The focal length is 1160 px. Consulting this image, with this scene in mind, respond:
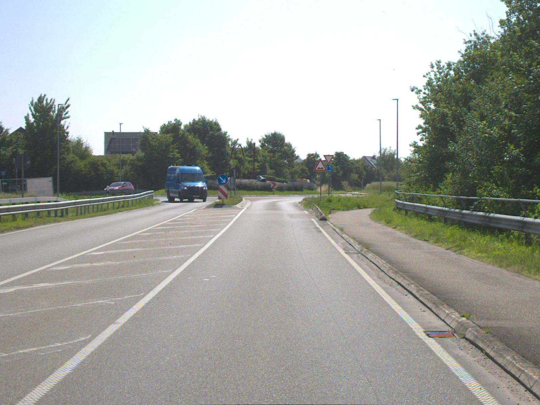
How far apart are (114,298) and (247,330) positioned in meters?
3.57

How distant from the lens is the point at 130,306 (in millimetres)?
14428

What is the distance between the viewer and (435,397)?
27.5 ft

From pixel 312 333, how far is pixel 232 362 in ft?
7.09

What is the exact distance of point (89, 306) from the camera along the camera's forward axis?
14.3 meters

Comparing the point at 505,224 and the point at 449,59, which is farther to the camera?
the point at 449,59

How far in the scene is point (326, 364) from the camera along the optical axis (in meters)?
9.84

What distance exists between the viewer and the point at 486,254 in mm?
23334

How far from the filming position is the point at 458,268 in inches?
779

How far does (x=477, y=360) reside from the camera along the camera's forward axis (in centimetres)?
1012

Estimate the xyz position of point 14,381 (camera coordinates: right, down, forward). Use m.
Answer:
(-1.97, 1.37, 8.95)

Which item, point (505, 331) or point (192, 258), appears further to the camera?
point (192, 258)

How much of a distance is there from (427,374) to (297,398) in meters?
1.53

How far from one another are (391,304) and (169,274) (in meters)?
5.60

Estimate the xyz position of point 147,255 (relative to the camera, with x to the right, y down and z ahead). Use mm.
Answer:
(-2547, 1100, 24041)

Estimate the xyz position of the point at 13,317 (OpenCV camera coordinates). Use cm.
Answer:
(-288, 129, 1303)

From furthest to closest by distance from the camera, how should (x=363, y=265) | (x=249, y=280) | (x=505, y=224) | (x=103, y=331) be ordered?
(x=505, y=224), (x=363, y=265), (x=249, y=280), (x=103, y=331)

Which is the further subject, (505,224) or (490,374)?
(505,224)

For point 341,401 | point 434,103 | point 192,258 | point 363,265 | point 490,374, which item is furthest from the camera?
point 434,103

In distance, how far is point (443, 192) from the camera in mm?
42154

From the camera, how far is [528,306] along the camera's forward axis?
45.2 ft

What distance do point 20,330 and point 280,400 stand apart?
14.8ft

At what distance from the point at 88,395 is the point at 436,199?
113 feet
